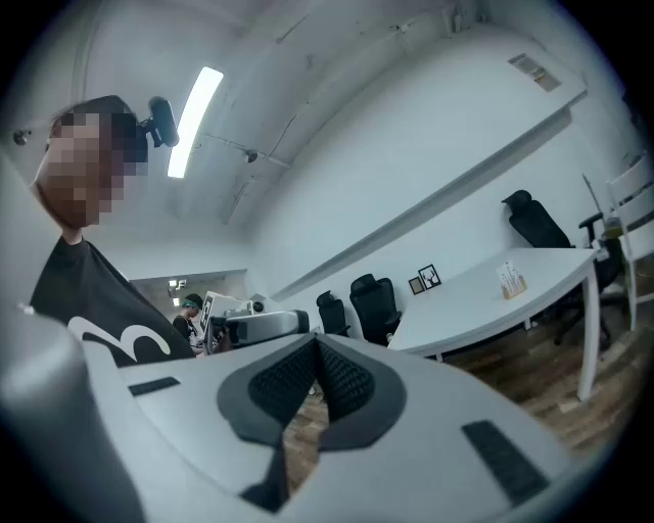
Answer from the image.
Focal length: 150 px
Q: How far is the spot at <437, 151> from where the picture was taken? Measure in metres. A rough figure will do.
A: 0.99 metres.
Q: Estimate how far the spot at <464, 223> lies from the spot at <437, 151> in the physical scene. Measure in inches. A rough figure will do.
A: Roughly 26 inches.
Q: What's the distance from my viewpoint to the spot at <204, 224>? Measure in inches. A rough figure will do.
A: 94 inches from the camera.
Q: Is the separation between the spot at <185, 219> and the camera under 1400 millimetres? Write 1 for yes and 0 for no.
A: 0
